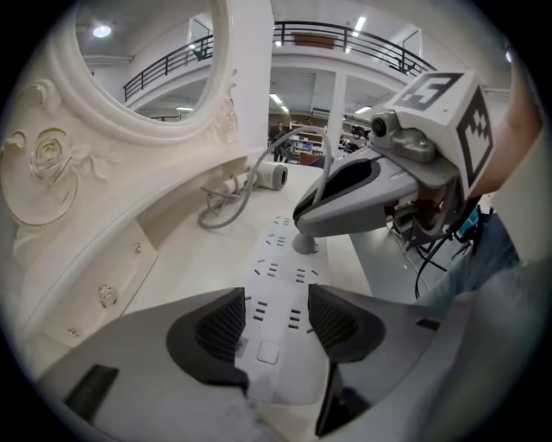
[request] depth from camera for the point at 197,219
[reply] 22.6 centimeters
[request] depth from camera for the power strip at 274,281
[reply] 11.2 centimeters
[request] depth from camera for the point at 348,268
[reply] 15.6 centimeters
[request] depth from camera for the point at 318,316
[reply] 7.7 centimeters
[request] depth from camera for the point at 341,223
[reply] 9.5 centimeters
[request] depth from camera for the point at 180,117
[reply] 24.9 centimeters
